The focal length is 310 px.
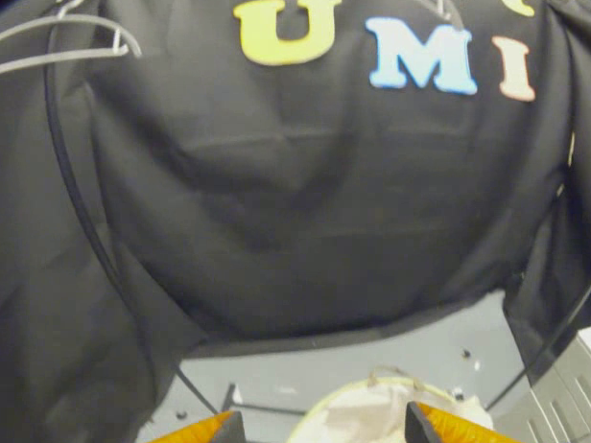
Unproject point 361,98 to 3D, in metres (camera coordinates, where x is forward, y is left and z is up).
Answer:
(0.807, -0.178, 0.410)

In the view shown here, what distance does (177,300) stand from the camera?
1081 millimetres

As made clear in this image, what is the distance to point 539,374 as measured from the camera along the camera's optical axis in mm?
811

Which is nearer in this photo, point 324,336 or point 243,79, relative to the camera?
point 243,79

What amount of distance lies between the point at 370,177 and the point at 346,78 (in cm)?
35.1

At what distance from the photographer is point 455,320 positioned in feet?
3.813

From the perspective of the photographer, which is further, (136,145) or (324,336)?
(324,336)

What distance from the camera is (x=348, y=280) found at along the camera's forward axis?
1069 millimetres

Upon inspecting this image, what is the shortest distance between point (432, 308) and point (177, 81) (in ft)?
4.424

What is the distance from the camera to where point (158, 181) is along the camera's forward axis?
883mm

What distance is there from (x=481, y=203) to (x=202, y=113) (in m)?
0.958

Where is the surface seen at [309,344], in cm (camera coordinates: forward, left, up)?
(116.5, -5.1, -57.3)

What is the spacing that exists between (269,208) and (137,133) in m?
0.501

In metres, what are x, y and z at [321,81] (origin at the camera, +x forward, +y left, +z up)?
(0.790, -0.064, 0.459)

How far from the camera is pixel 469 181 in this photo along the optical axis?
0.899 meters

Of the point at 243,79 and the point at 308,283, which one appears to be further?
the point at 308,283

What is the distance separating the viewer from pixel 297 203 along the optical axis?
36.64 inches

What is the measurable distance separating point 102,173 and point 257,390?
3.466 ft

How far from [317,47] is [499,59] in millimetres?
587

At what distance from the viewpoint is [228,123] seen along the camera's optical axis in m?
0.827

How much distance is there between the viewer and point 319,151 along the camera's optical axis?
86.7 cm
